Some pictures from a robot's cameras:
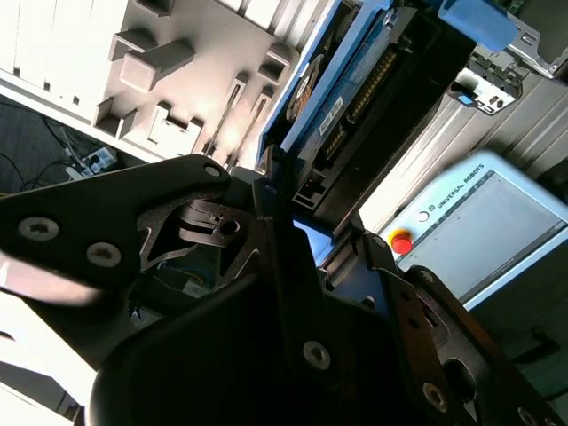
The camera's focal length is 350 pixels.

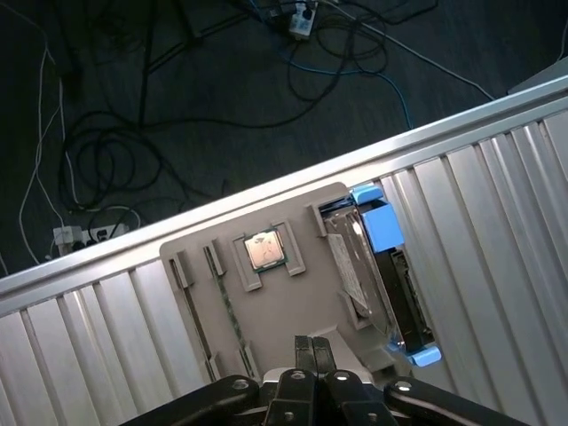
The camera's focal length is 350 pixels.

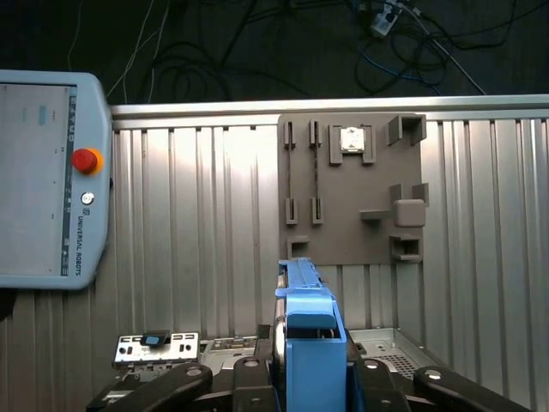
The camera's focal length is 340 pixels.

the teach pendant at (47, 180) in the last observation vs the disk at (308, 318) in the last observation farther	the teach pendant
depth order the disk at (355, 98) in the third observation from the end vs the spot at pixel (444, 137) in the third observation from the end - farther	the spot at pixel (444, 137) in the third observation from the end
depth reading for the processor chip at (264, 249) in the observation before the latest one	352 millimetres
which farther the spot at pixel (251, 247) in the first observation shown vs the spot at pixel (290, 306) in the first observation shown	the spot at pixel (251, 247) in the first observation shown
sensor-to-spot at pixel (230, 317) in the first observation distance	73 millimetres
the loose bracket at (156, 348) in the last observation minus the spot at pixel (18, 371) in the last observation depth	-122 millimetres
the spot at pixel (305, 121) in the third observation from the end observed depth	151 millimetres
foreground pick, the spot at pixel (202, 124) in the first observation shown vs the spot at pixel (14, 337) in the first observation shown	the spot at pixel (14, 337) in the first observation shown
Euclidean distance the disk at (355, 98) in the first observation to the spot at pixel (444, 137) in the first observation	414 millimetres
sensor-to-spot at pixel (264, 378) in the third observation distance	103 millimetres
